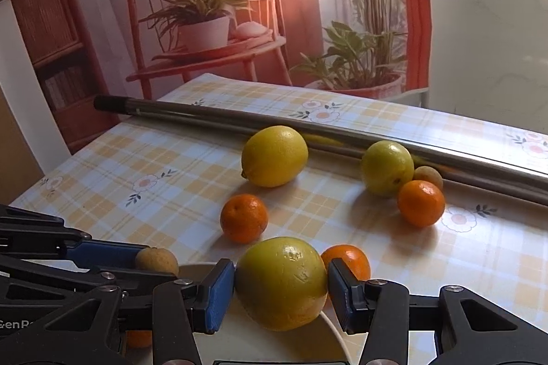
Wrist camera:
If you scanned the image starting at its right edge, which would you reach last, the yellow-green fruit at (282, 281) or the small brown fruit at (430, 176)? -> the yellow-green fruit
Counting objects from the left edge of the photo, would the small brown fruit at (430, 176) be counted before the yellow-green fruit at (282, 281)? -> no
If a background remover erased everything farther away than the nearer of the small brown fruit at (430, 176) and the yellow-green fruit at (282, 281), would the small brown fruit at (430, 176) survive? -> no
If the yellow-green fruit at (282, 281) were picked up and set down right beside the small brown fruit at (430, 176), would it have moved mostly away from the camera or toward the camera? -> away from the camera
